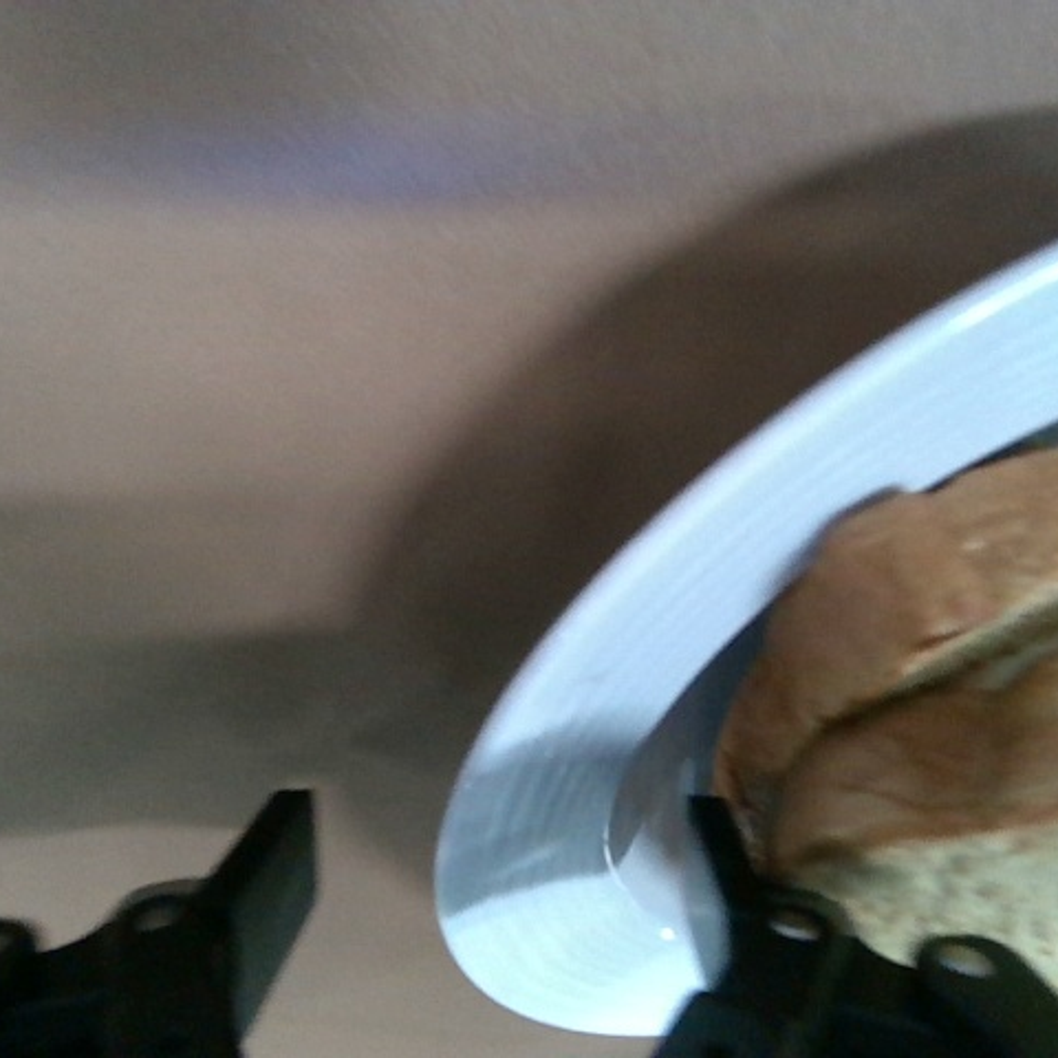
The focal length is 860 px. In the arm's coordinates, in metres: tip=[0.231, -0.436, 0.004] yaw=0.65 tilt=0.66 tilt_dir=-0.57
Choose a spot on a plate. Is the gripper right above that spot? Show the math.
Plate: pixel (560, 913)
Spot straight below the gripper: (497, 861)
Error right in the picture: about 0.010 m
Error up in the picture: about -0.006 m
Picture right, in the arm's axes = (cos(yaw), sin(yaw)) = (cos(0.65), sin(0.65)) = (0.796, 0.605)
Picture up, in the arm's axes = (-sin(yaw), cos(yaw)) = (-0.605, 0.796)
Move = error right * picture right + error up * picture up = 0.010 * (0.796, 0.605) + (-0.006) * (-0.605, 0.796) = (0.012, 0.001) m
Goal = tip + move = (0.231, -0.436) + (0.012, 0.001) = (0.243, -0.435) m
Distance to move = sqrt(0.012^2 + 0.001^2) = 0.012 m
Lined up (within 0.02 m)? 0.012 < 0.02, so yes
